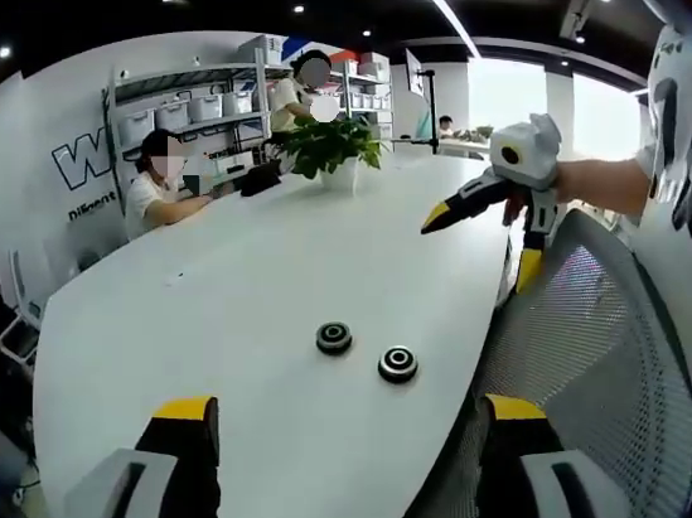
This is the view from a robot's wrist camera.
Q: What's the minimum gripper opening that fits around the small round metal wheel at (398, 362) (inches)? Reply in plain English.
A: The width across the small round metal wheel at (398, 362) works out to 1.7 in.
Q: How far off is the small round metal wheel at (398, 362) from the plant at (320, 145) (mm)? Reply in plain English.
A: The distance of the plant at (320, 145) from the small round metal wheel at (398, 362) is about 781 mm.
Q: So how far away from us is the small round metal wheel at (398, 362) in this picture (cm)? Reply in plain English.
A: From the viewpoint of this photo, the small round metal wheel at (398, 362) is 27.5 cm away.
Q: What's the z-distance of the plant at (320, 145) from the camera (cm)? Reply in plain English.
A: The plant at (320, 145) has a depth from the camera of 81.1 cm.
